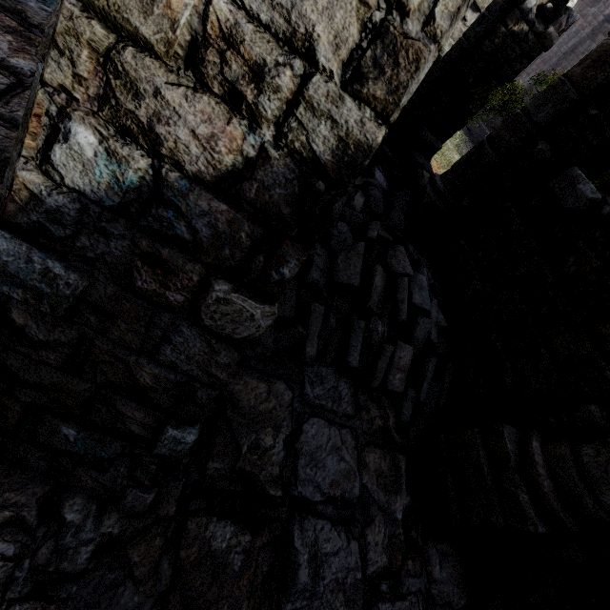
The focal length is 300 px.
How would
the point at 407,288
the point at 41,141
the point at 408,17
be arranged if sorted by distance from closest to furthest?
the point at 408,17 → the point at 41,141 → the point at 407,288

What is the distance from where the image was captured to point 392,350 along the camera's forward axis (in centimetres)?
416

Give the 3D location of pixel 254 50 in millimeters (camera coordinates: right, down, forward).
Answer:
(-201, -1003, 1204)

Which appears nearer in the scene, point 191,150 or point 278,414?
point 191,150

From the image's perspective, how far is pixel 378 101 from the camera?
4.23 feet

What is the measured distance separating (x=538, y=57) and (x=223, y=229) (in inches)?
1311

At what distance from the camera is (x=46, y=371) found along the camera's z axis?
5.62 ft

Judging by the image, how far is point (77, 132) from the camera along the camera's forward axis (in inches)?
50.6

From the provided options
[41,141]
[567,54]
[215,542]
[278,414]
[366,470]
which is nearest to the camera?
[41,141]

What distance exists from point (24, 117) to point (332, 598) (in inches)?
163

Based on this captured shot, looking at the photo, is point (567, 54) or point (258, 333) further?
point (567, 54)

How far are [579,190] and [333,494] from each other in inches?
210

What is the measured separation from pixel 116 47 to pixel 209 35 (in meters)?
0.36

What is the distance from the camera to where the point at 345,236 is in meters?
4.47

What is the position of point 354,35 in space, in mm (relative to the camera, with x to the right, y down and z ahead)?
(193, -1060, 1200)

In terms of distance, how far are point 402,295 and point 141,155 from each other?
3881 millimetres

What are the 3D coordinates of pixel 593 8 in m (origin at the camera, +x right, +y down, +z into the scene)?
(19.13, -19.70, 20.23)

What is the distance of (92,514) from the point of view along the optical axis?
6.77 feet

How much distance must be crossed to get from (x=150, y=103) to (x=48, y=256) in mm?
868

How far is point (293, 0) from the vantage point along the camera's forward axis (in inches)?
45.3

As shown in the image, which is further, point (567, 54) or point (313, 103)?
point (567, 54)

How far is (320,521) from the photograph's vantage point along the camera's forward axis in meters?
2.96

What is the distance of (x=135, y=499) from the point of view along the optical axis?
6.88 ft
